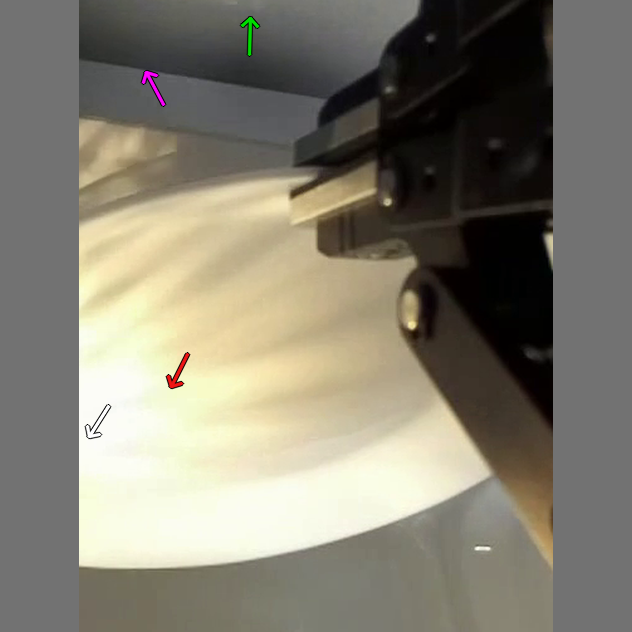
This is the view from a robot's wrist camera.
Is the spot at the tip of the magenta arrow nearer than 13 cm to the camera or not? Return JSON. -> {"result": false}
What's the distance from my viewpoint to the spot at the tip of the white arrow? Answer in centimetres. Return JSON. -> {"result_cm": 23.6}
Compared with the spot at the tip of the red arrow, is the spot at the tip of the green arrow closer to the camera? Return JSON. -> {"result": false}
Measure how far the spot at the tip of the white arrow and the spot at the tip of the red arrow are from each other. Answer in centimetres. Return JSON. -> {"result_cm": 2.8}
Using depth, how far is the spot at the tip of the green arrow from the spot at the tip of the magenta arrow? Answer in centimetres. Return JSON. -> {"result_cm": 3.9}
